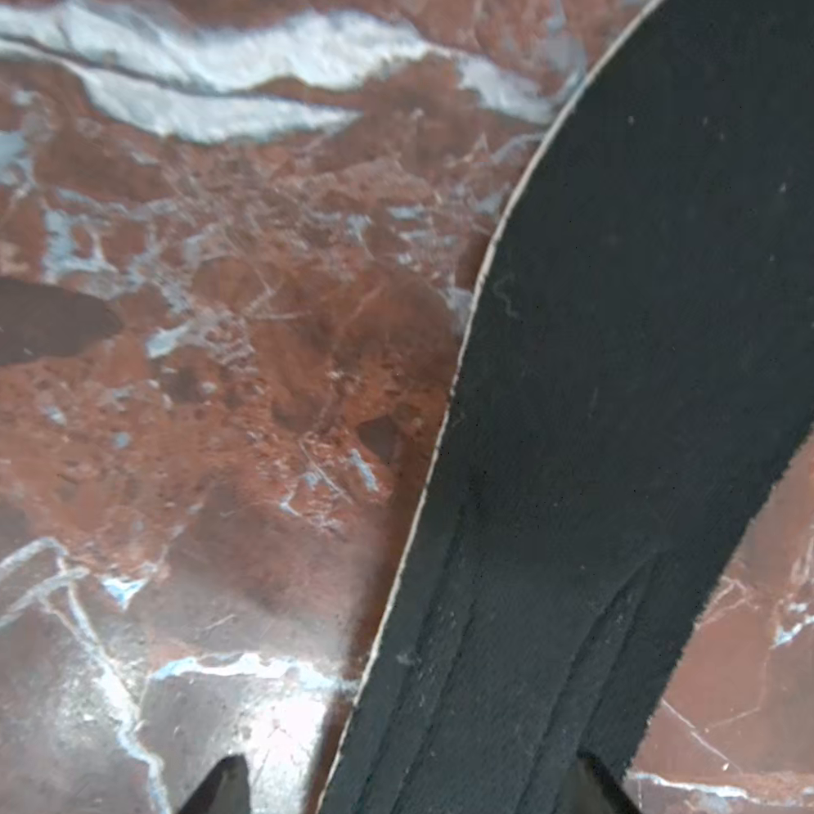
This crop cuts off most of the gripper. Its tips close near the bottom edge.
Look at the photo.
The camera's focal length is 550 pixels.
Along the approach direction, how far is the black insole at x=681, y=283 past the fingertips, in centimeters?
5.5 cm
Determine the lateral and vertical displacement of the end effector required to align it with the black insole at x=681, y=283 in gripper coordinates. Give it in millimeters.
right: 55 mm; up: 69 mm
